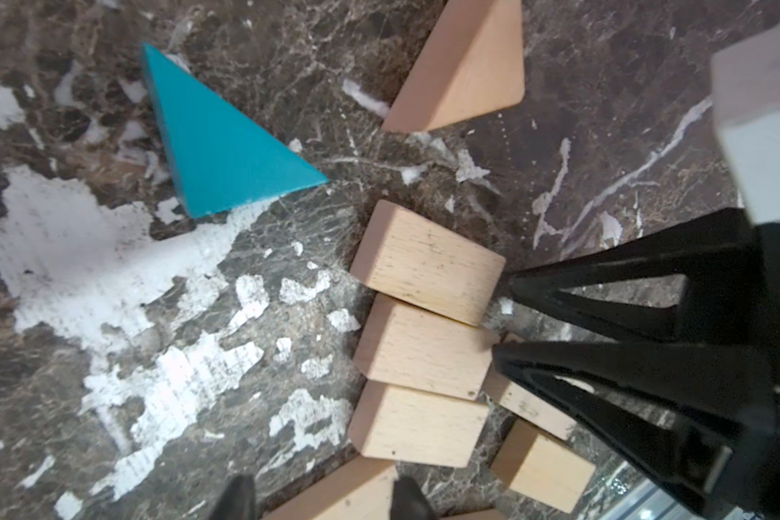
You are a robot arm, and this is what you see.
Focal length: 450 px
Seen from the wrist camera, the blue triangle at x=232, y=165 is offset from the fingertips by 1 inch to the left.
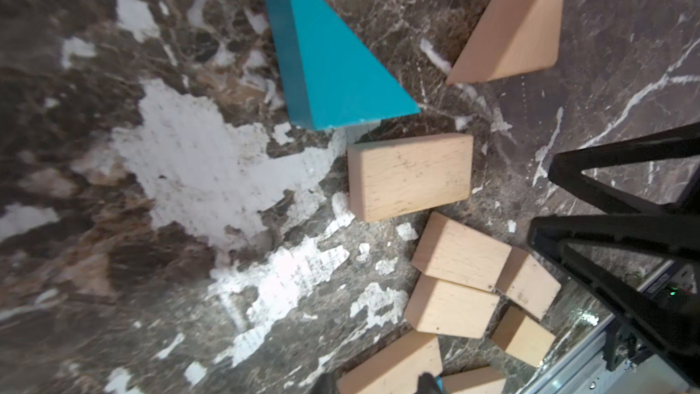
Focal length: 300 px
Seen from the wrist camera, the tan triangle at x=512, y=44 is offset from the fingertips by 2 inches to the right.
